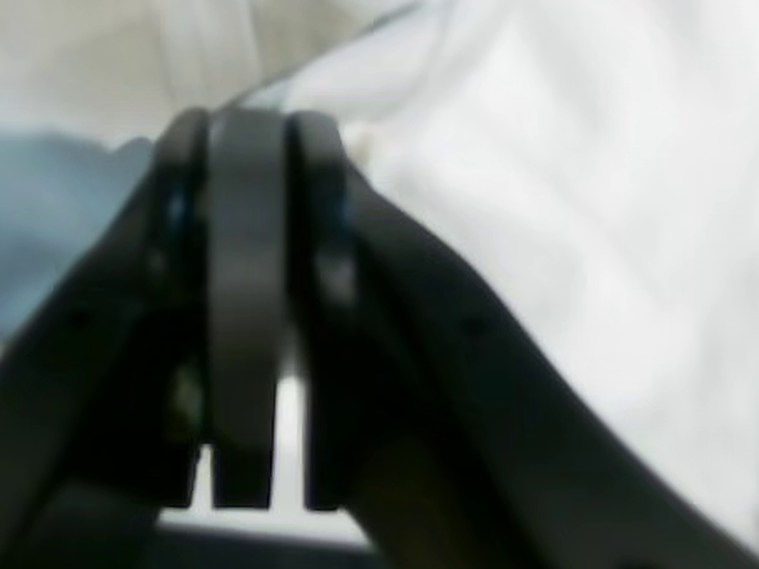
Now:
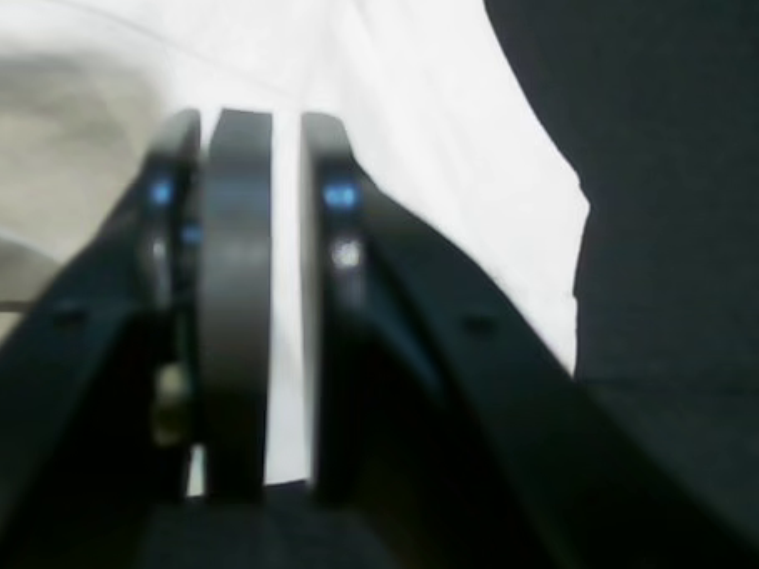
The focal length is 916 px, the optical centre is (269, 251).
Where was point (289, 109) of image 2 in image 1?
[711, 254]
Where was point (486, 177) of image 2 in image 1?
out of view
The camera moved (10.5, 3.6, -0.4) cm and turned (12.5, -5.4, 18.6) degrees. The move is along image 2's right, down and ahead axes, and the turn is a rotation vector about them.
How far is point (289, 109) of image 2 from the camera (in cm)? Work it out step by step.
Match in image 1: (711, 254)
Lens distortion: small
Corrected for the turn = (711, 254) rotated by (-12.5, 5.4, -18.6) degrees = (835, 293)
Shift in x = 835 - 289 = 546 px
Pixels from centre = 835 - 269 = 566 px
Depth = (focal length * move right - pixels from centre * move ahead) / shift = (916 * 10.5 - 566 * (-0.4)) / 546 = (9618 - (-226.4)) / 546 = 9844.4 / 546 = 18.0 cm
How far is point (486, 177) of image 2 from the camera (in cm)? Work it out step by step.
Match in image 1: out of view, so can't triangulate
Depth by eye ~ 19.4 cm
